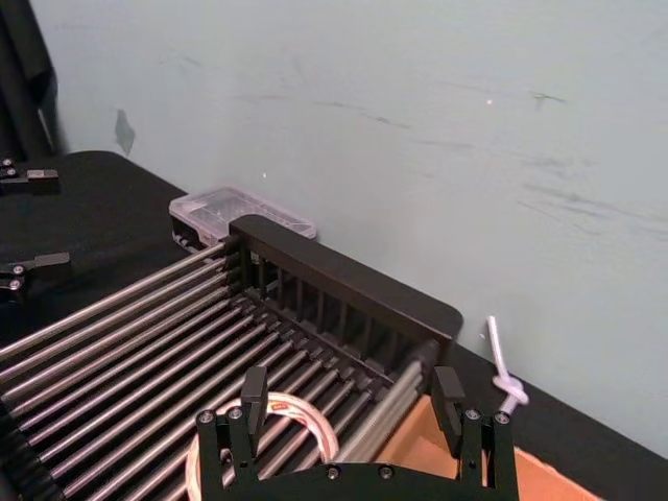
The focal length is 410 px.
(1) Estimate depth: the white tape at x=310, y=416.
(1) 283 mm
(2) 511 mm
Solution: (1)
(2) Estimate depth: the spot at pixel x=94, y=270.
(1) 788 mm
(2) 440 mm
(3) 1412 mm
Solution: (2)
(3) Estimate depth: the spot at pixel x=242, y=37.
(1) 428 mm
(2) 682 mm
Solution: (1)
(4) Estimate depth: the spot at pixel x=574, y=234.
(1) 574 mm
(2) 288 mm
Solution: (2)
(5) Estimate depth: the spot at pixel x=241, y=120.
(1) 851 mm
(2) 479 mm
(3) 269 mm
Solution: (2)
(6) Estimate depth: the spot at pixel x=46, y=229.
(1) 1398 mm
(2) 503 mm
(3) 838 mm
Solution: (2)
